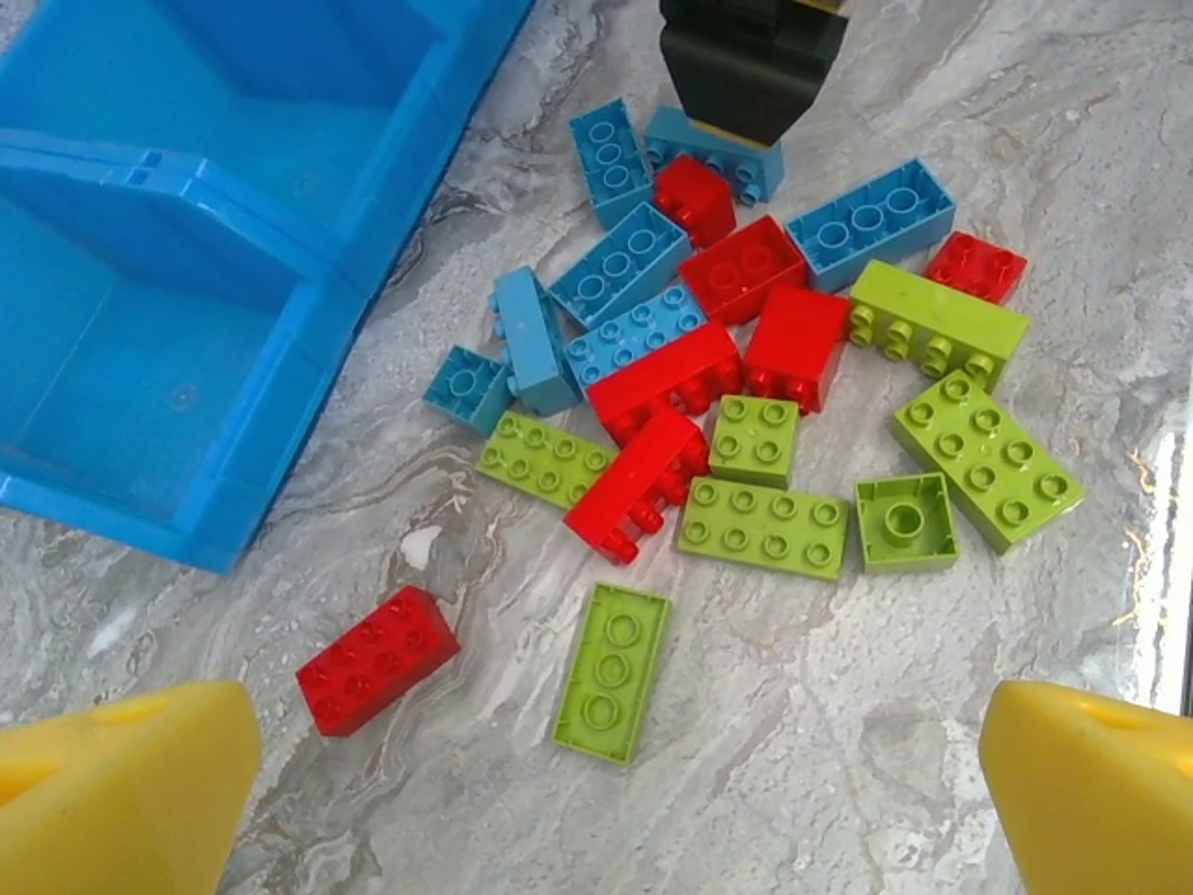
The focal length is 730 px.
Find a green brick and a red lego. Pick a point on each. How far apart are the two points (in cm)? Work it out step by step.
Green brick: pixel (1009, 485), depth ≈ 25.9 cm
Red lego: pixel (403, 638), depth ≈ 30.2 cm
Difference in the image plane ≈ 23.7 cm
Depth difference = 30.2 − 25.9 = 4.3 cm
Distance = √(difference in the image plane² + depth difference²) = √(23.7² + 4.3²) = 24.1 cm
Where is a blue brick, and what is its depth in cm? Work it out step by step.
Location: (901, 213)
Edges: (808, 258), (943, 191)
Size in the image = √((943 − 808)² + (258 − 191)²) = 151 px
Real size ≈ 6.1 cm
Distance = focal length × real size / size in the image = 730 × 6.1 / 151 = 29.5 cm
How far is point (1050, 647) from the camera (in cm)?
25.4
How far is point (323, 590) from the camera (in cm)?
34.9
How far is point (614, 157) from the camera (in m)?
0.370
